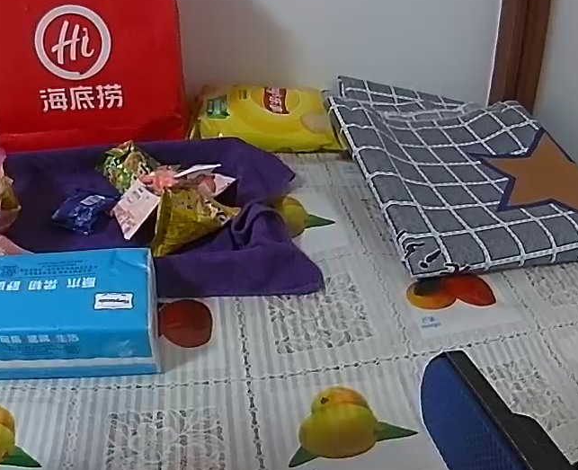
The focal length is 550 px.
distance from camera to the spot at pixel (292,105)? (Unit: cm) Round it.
About 66 centimeters
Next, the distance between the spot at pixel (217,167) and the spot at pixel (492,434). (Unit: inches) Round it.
About 21 inches
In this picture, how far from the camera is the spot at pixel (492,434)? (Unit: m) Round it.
About 0.09 meters
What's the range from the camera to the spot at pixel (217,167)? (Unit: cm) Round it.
About 59 centimeters
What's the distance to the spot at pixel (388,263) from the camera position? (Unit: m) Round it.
About 0.49 meters
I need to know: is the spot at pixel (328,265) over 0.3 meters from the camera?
Yes
